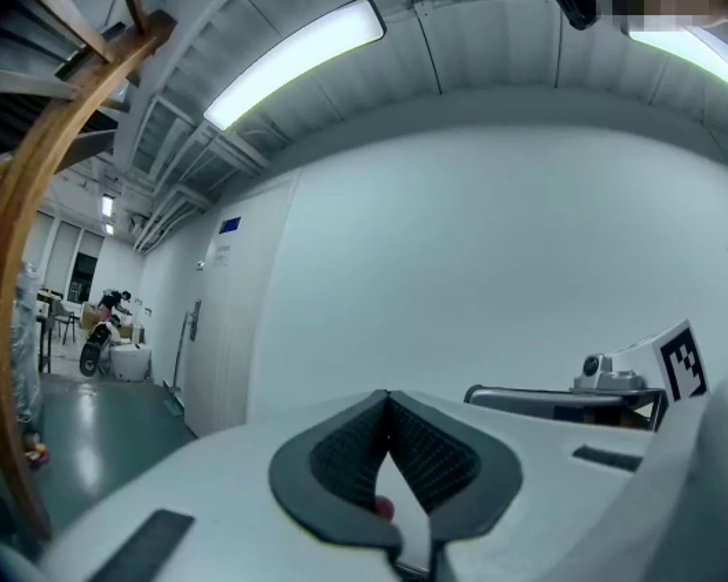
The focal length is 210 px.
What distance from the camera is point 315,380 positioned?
35.48 inches

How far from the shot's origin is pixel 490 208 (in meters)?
0.72

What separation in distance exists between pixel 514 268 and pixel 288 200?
138.9cm

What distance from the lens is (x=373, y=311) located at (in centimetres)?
85.3

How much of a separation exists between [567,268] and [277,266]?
1.42 m

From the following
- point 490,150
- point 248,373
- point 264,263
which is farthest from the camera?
point 264,263

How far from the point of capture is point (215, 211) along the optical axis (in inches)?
83.77

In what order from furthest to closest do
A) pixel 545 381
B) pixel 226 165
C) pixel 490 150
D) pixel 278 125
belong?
1. pixel 226 165
2. pixel 278 125
3. pixel 490 150
4. pixel 545 381

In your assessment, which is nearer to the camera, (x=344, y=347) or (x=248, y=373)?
(x=344, y=347)

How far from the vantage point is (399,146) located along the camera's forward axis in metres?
1.03

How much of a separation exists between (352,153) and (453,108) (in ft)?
2.26

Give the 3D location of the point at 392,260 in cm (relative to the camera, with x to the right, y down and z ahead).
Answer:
(12.2, -13.0, 87.0)

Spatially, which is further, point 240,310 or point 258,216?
point 258,216

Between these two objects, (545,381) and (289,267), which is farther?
(289,267)

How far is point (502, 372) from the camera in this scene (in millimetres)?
579

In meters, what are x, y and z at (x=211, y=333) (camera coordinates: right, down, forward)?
(-1.184, 0.324, 1.427)

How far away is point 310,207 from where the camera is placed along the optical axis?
1.22m

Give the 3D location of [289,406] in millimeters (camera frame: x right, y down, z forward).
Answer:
(-376, 568, 935)

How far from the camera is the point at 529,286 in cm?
59.9

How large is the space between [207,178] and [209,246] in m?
0.97

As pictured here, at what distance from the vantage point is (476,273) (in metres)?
0.70

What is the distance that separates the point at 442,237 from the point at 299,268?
2.463 ft

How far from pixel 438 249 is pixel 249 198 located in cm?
166.9
